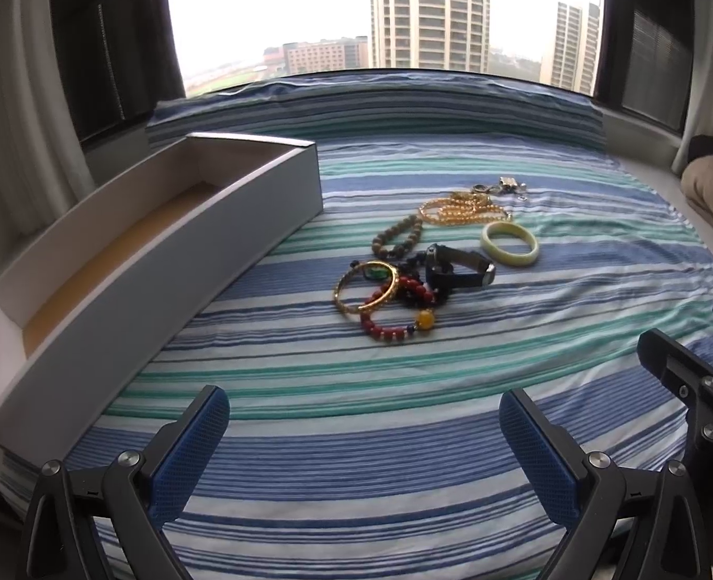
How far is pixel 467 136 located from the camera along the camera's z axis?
2.083 ft

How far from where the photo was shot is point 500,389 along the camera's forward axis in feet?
0.774

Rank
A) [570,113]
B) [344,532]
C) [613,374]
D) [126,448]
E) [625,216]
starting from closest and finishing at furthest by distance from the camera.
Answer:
[344,532] → [126,448] → [613,374] → [625,216] → [570,113]

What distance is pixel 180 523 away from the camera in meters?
0.165

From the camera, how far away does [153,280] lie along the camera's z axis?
0.815 feet

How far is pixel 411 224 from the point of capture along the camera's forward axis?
0.395 meters

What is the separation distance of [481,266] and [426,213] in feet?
0.458

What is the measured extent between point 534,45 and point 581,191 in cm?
55.9

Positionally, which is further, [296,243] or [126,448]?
[296,243]

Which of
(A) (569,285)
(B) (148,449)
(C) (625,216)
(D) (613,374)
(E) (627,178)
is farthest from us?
(E) (627,178)

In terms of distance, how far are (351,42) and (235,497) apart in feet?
2.964

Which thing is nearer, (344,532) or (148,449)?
(148,449)

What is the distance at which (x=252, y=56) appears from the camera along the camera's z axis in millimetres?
640

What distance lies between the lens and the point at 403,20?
23.80 inches

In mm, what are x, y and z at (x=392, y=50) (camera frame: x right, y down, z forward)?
(89, -618, 663)

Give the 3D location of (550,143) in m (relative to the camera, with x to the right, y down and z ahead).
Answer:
(0.476, -0.366, 0.634)

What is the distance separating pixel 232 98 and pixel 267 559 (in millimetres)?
788

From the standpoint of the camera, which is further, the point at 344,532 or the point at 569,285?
the point at 569,285

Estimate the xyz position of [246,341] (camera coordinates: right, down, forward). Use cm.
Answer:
(-10.2, 4.7, 28.6)

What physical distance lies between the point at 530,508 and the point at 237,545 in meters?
0.205

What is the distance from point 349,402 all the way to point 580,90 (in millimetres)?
1126

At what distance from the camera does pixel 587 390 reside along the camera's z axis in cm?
22.1

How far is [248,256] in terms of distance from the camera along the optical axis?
34.6cm
